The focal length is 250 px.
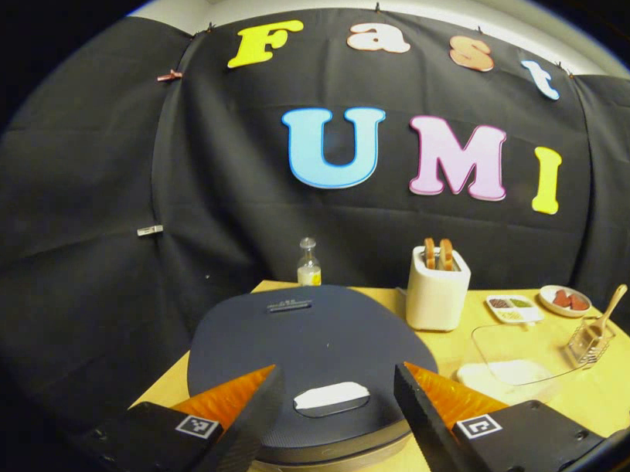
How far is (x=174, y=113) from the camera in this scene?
2.494 ft

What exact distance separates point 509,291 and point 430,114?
2.432 ft

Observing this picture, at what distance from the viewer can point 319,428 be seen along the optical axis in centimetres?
11.5

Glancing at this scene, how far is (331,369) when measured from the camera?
0.17m

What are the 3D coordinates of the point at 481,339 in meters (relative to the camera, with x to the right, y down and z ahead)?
(0.372, 0.259, 0.414)

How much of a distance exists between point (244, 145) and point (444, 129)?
0.68 m

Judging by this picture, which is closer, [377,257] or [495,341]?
[495,341]

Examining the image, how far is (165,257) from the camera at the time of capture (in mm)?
822

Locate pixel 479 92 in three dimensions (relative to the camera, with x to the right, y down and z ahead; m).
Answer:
(0.599, -0.655, 0.629)

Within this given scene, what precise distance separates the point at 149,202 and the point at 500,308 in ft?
4.01

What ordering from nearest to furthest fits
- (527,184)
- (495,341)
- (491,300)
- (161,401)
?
(161,401) → (495,341) → (491,300) → (527,184)

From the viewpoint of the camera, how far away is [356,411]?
128 millimetres

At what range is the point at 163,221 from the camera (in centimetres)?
81.4

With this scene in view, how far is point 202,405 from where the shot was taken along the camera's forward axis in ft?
0.27

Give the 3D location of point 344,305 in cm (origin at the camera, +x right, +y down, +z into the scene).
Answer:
(3.4, 9.3, 28.0)

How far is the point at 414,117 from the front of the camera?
697mm

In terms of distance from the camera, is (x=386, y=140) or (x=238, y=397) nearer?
(x=238, y=397)

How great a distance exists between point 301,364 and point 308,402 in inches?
1.82

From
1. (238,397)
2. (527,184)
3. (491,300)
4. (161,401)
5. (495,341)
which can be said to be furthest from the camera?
(527,184)

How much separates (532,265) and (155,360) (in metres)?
1.55

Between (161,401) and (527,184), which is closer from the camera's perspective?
(161,401)

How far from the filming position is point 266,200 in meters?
0.80

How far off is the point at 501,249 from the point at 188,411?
97.6 centimetres
